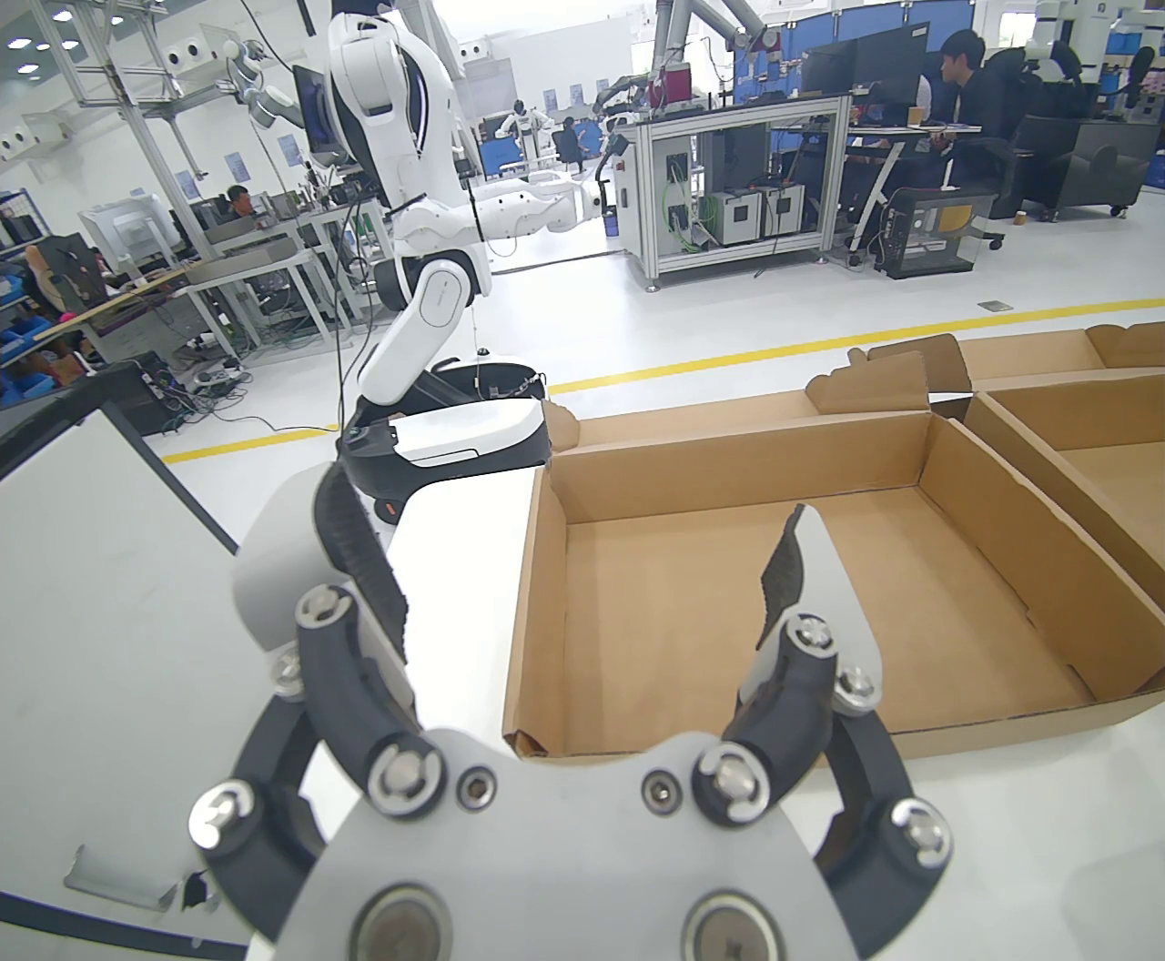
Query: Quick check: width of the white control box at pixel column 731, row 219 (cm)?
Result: 37.4
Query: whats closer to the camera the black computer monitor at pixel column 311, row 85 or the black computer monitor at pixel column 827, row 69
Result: black computer monitor at pixel column 311, row 85
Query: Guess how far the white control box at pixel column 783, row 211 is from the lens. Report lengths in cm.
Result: 265.1
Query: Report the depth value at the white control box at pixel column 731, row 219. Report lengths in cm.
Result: 265.3
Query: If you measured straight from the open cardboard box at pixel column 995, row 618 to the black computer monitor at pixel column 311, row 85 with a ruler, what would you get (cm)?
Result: 138.2
